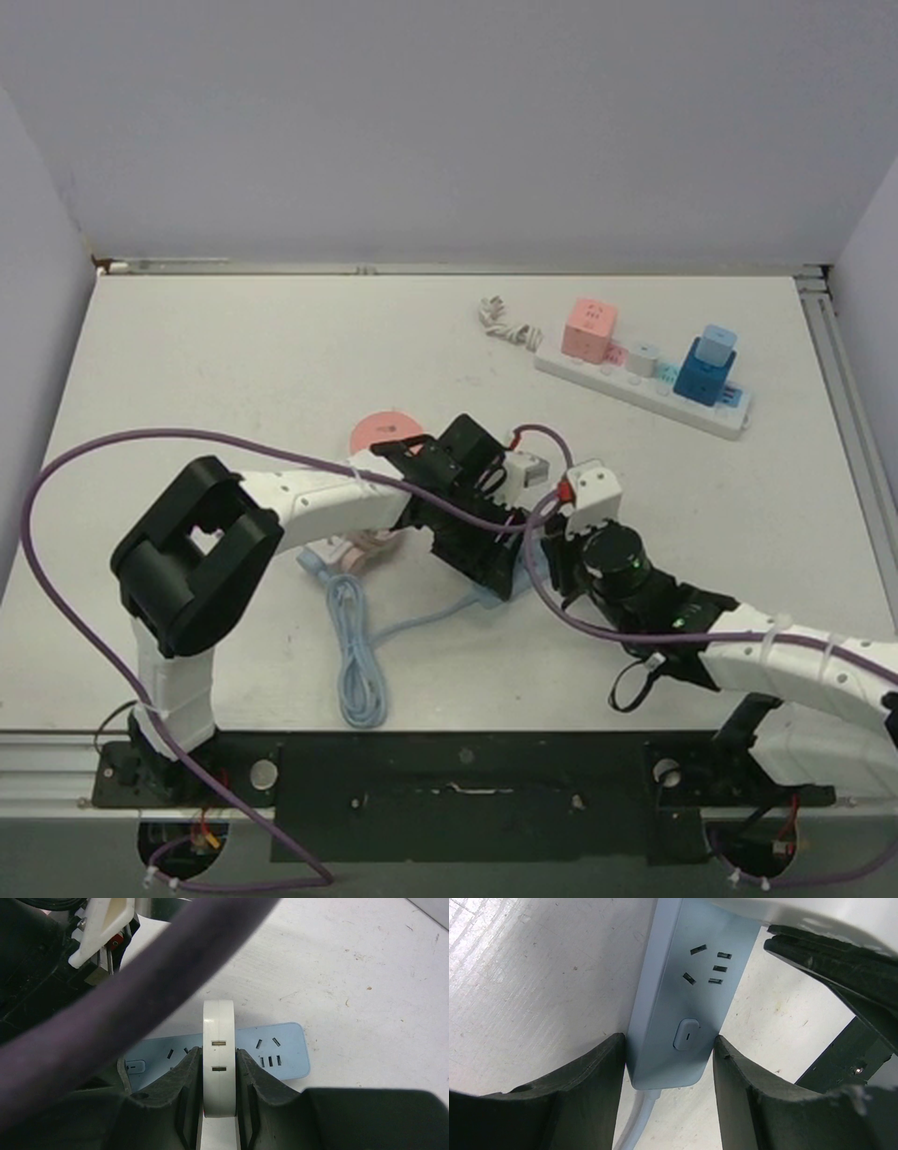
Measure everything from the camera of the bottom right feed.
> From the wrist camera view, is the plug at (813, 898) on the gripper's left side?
No.
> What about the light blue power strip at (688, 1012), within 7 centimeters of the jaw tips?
Yes.
